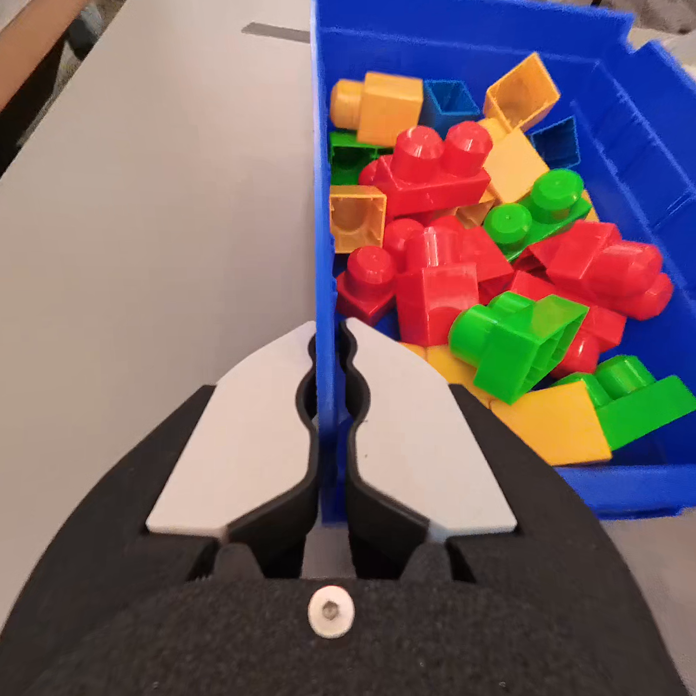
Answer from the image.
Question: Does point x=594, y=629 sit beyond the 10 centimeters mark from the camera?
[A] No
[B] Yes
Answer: A

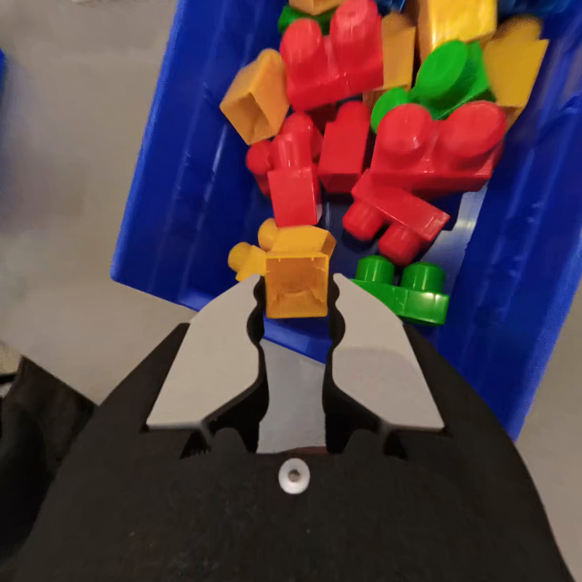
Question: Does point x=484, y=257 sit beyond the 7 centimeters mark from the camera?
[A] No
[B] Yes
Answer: B

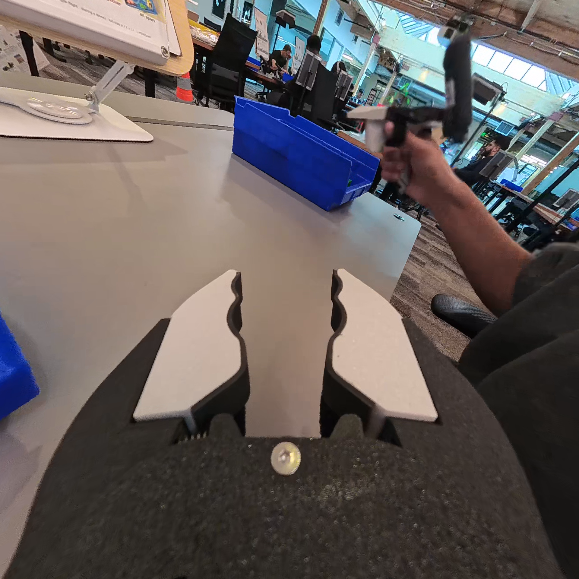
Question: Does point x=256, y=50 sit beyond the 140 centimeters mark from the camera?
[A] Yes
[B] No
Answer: A

